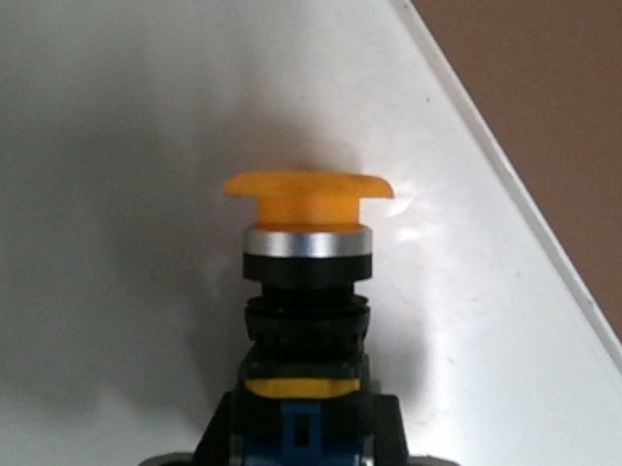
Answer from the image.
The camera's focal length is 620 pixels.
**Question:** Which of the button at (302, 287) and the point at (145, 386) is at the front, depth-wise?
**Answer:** I'd say the button at (302, 287).

